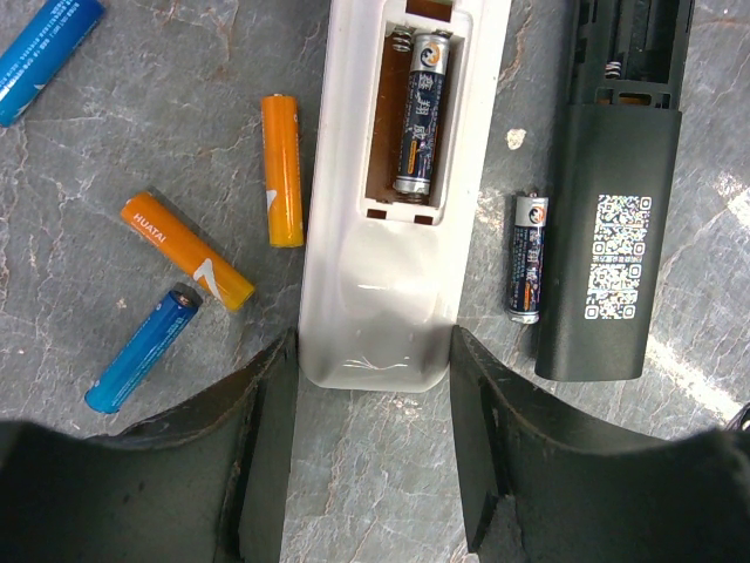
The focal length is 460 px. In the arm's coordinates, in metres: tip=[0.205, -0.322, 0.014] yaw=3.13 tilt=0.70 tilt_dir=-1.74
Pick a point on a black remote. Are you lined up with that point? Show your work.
Black remote: pixel (609, 211)
Going straight down, the gripper lands at: (375, 342)
Gap right in the image ≈ 0.075 m
Gap up in the image ≈ 0.041 m
Image right, in the arm's axes = (cos(yaw), sin(yaw)) = (cos(3.13), sin(3.13)) = (-1.000, 0.012)
Image up, in the arm's axes = (-sin(yaw), cos(yaw)) = (-0.012, -1.000)
Move = gap right × image right + gap up × image up = 0.075 × (-1.000, 0.012) + 0.041 × (-0.012, -1.000) = (-0.075, -0.040) m
Target = tip + move = (0.205, -0.322) + (-0.075, -0.040) = (0.130, -0.362) m
Distance to move = √((-0.075)² + (-0.040)²) = 0.085 m
Lined up (within 0.02 m)? 0.085 ≥ 0.02, so no
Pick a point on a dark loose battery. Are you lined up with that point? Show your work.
Dark loose battery: pixel (527, 259)
Going straight down, the gripper lands at: (375, 342)
Gap right in the image ≈ 0.051 m
Gap up in the image ≈ 0.026 m
Image right, in the arm's axes = (cos(yaw), sin(yaw)) = (cos(3.13), sin(3.13)) = (-1.000, 0.012)
Image up, in the arm's axes = (-sin(yaw), cos(yaw)) = (-0.012, -1.000)
Move = gap right × image right + gap up × image up = 0.051 × (-1.000, 0.012) + 0.026 × (-0.012, -1.000) = (-0.051, -0.025) m
Target = tip + move = (0.205, -0.322) + (-0.051, -0.025) = (0.154, -0.347) m
Distance to move = √((-0.051)² + (-0.025)²) = 0.057 m
Lined up (within 0.02 m)? 0.057 ≥ 0.02, so no
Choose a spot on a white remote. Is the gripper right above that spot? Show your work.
White remote: pixel (387, 235)
Going straight down, the gripper lands at: (375, 342)
Gap right in the image ≈ 0.003 m
Gap up in the image ≈ 0.035 m
Image right, in the arm's axes = (cos(yaw), sin(yaw)) = (cos(3.13), sin(3.13)) = (-1.000, 0.012)
Image up, in the arm's axes = (-sin(yaw), cos(yaw)) = (-0.012, -1.000)
Move = gap right × image right + gap up × image up = 0.003 × (-1.000, 0.012) + 0.035 × (-0.012, -1.000) = (-0.003, -0.035) m
Target = tip + move = (0.205, -0.322) + (-0.003, -0.035) = (0.202, -0.357) m
Distance to move = √((-0.003)² + (-0.035)²) = 0.035 m
Lined up (within 0.02 m)? 0.035 ≥ 0.02, so no
